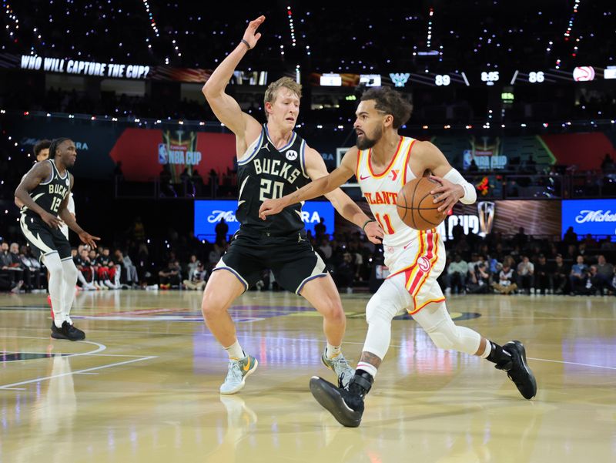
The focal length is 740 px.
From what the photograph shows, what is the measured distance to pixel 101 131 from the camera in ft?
104

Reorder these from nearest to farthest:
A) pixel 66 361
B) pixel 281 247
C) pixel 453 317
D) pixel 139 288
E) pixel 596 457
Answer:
1. pixel 596 457
2. pixel 281 247
3. pixel 66 361
4. pixel 453 317
5. pixel 139 288

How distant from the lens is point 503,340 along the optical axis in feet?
27.2

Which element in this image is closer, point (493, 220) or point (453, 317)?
point (453, 317)

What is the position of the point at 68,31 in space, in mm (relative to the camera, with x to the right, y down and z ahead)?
(-10487, -8748, 32656)

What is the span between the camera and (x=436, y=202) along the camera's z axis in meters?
4.20

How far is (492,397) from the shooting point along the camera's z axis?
481cm

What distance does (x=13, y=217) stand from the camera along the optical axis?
2583 cm

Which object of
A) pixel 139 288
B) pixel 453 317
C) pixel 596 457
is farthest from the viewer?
pixel 139 288

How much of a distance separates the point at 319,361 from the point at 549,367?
6.30ft

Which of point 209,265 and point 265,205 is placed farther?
point 209,265

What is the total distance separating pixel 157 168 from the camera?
3281cm

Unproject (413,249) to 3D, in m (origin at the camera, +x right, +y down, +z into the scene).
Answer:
(0.65, 0.11, 4.59)

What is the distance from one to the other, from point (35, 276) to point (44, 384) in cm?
1705

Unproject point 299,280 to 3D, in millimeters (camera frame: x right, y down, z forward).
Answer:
(-61, 333, 5109)

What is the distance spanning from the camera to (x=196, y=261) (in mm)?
23234

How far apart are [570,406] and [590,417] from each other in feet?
1.04

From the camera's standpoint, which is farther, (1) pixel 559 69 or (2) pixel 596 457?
(1) pixel 559 69

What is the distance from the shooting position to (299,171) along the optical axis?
5258 millimetres

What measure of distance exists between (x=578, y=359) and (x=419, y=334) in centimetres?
246

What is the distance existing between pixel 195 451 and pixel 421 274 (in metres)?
1.80

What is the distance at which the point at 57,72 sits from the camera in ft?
104

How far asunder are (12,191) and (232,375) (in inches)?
892
